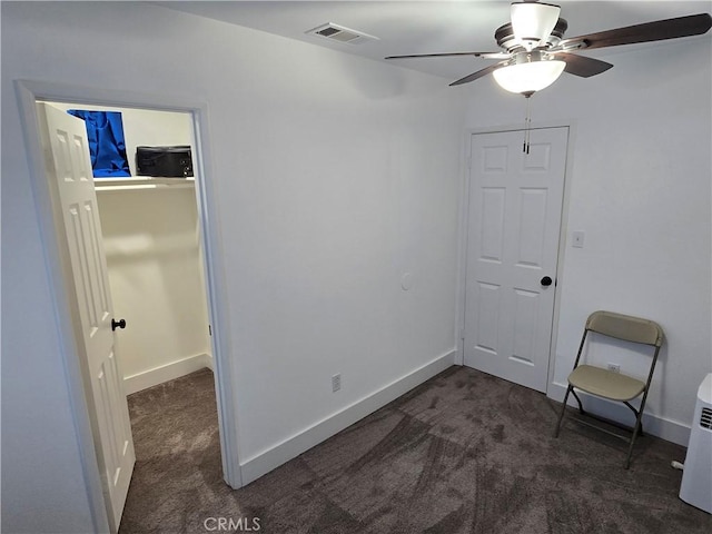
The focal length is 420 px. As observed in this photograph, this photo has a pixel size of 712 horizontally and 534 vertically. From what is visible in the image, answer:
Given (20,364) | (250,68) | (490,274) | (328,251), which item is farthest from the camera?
(490,274)

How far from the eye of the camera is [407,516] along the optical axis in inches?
86.4

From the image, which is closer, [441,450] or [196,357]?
[441,450]

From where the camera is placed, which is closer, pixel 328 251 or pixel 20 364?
pixel 20 364

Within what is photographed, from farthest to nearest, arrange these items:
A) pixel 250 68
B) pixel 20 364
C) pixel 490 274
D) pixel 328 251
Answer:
pixel 490 274
pixel 328 251
pixel 250 68
pixel 20 364

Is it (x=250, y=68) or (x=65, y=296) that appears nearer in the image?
(x=65, y=296)

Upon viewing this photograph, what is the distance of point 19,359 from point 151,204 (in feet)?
6.15

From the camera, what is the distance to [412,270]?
329 centimetres

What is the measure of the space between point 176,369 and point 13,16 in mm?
2791

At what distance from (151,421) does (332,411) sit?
1.31 m

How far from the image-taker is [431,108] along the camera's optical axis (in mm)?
3170

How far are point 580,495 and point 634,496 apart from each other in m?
0.29

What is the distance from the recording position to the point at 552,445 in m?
2.74

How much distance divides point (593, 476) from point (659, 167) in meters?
1.89

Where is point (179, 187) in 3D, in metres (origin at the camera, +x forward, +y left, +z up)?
(3.13, 1.30, 0.59)

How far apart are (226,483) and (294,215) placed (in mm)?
1578

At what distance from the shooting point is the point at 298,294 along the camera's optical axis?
2521 millimetres

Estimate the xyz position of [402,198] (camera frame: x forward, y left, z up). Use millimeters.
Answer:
(3076, -335, 496)

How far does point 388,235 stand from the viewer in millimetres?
3029

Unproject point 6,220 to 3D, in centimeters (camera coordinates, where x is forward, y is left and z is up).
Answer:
(153, 126, 17)

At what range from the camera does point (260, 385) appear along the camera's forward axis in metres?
2.44

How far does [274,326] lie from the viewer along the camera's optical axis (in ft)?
7.99

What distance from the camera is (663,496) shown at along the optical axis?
2.29 meters
